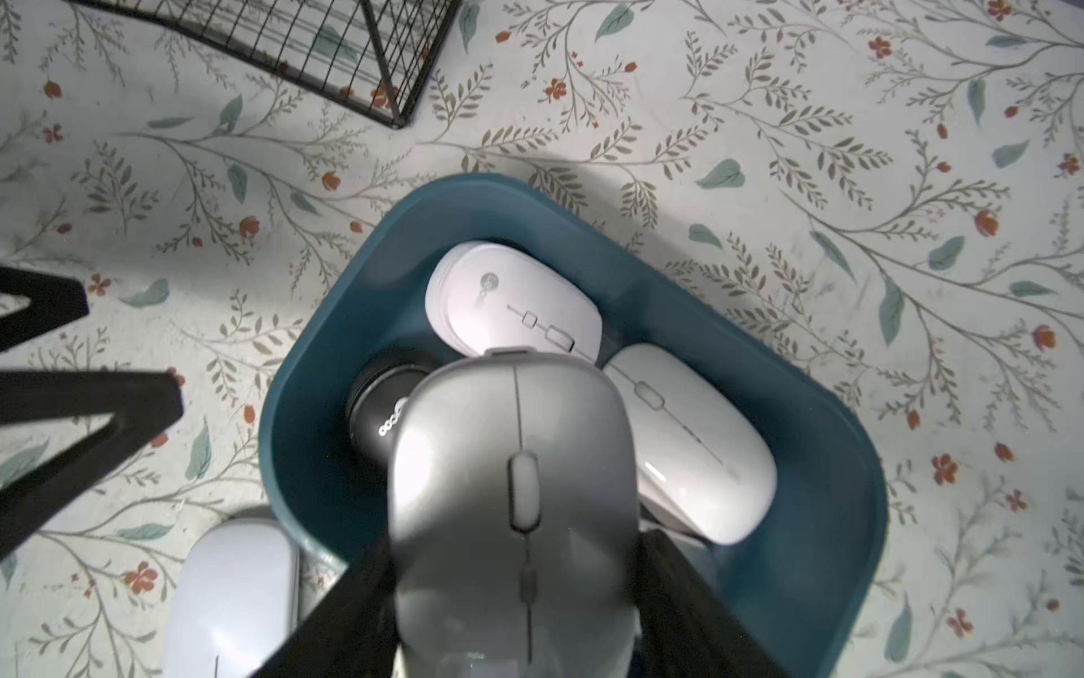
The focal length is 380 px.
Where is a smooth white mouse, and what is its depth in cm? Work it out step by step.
Pixel: (235, 603)
Edge pixels: (175, 596), (296, 602)
Apparent size = sqrt((296 - 175)^2 + (602 - 596)^2) = 121 px
Actual size: about 6.1 cm
Depth = focal length * actual size / apparent size = 380 * 6.1 / 121 = 19.2 cm
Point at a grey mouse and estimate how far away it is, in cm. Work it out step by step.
Pixel: (514, 507)
Edge pixels: (389, 514), (638, 514)
Apparent size = 638 - 389 = 249 px
Actual size: about 5.9 cm
Depth = focal length * actual size / apparent size = 380 * 5.9 / 249 = 9.0 cm
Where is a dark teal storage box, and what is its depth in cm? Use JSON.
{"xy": [796, 575], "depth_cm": 17.7}
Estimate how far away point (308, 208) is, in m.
0.230
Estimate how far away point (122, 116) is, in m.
0.230
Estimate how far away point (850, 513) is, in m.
0.167
